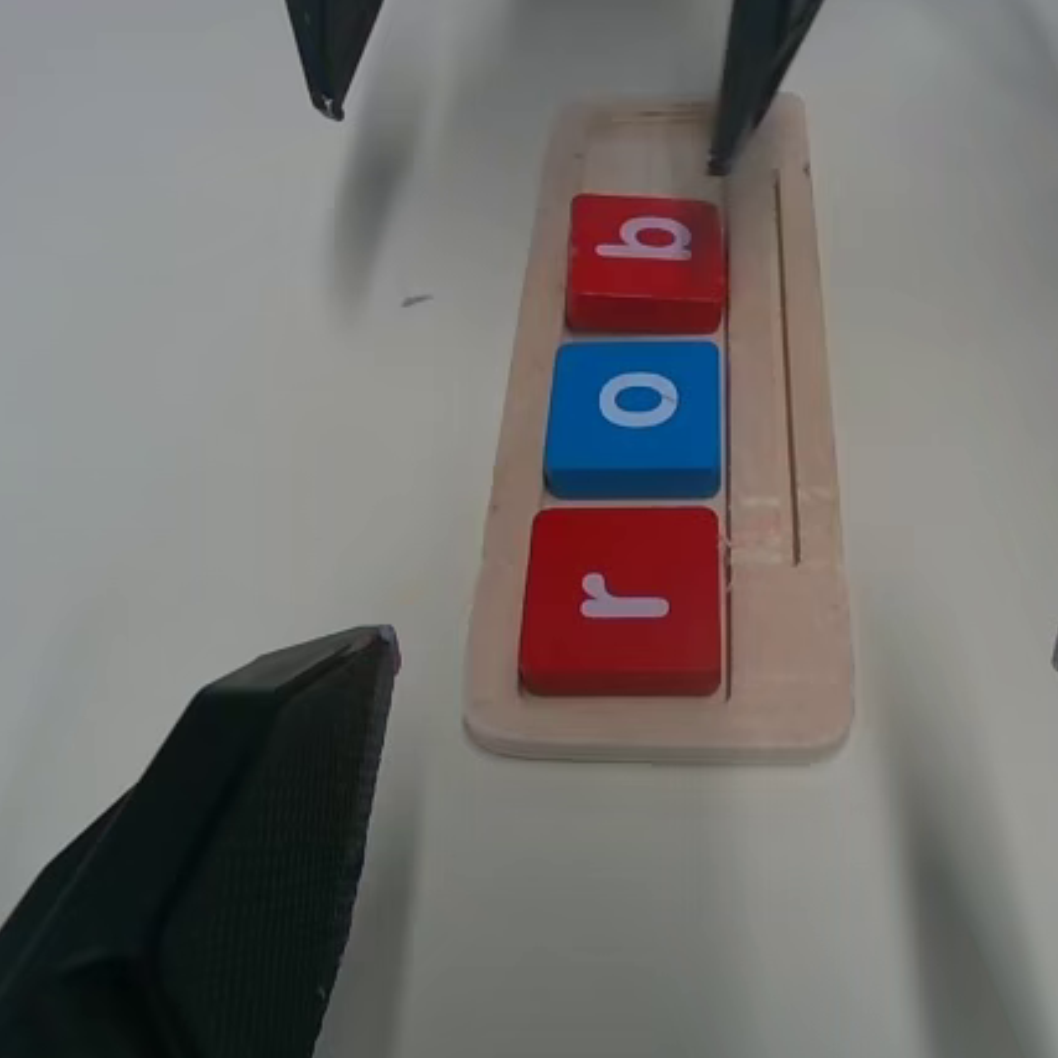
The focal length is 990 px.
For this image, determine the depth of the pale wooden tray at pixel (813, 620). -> 14.6 centimeters
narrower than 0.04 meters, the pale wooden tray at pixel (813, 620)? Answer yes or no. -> No
